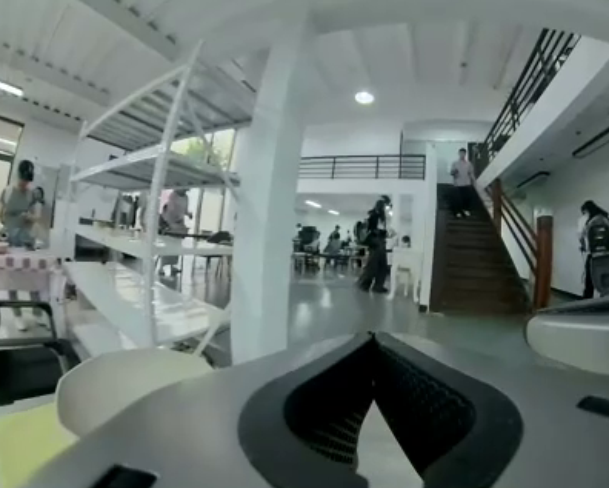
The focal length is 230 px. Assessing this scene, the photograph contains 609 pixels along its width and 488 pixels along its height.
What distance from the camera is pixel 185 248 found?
3.600 ft

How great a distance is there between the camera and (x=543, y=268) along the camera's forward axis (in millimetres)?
1776

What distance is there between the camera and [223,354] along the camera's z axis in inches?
61.49

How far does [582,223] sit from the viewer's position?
1.439 meters

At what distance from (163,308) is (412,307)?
259.6cm

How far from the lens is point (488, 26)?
7.759ft

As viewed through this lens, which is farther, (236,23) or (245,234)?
(236,23)

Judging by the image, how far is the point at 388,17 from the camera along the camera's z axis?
1047 millimetres

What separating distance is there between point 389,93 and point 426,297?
5.620 m

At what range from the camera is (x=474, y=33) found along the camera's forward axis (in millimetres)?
2675

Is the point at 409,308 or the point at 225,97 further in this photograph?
the point at 409,308

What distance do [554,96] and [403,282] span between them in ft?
10.378

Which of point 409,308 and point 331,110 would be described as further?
point 331,110

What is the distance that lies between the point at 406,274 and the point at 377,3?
3242mm

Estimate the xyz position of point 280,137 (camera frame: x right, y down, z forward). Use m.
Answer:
(-0.146, -0.560, 1.193)

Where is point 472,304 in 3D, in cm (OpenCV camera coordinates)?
(202.5, 81.3, 236.2)

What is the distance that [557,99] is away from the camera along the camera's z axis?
117.4 centimetres
